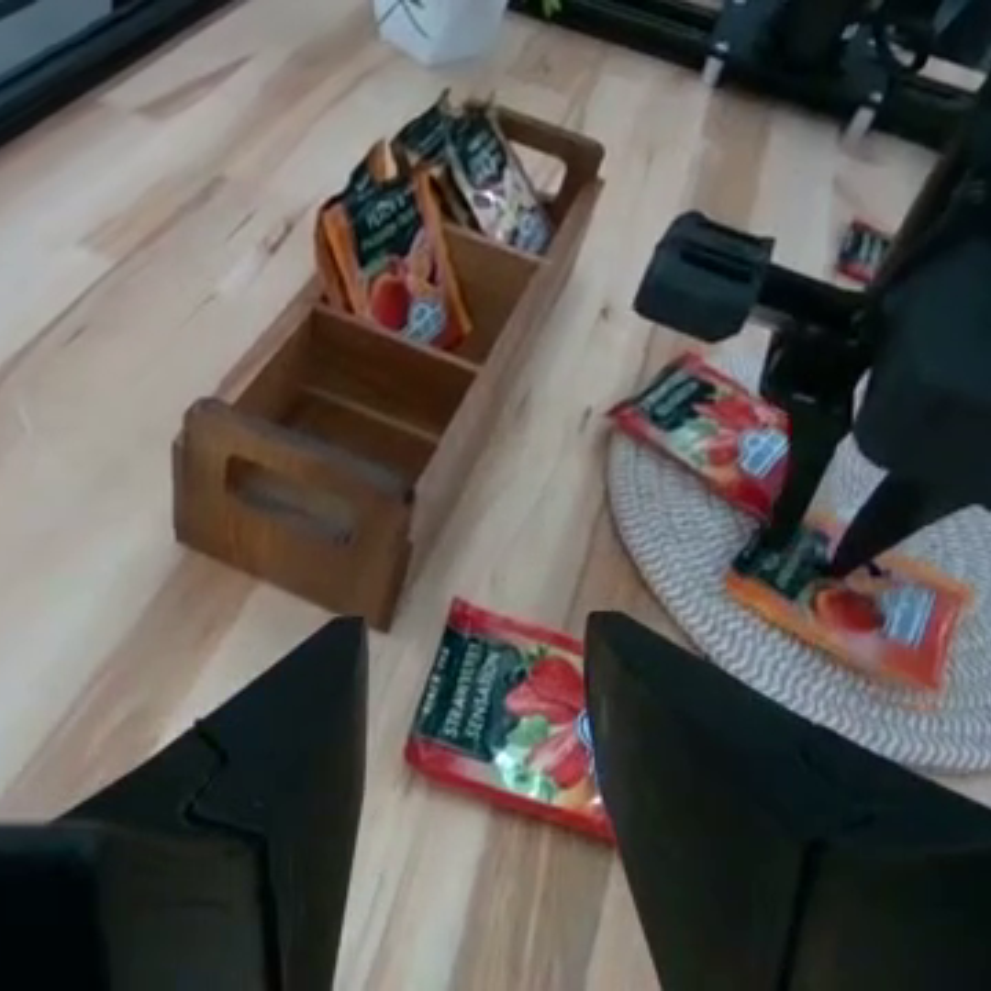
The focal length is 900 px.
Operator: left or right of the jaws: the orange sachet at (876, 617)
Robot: Right
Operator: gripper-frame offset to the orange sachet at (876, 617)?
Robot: 15.3cm to the right, 8.5cm down, 18.0cm forward
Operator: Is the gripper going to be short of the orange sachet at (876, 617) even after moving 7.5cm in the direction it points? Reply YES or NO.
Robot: YES
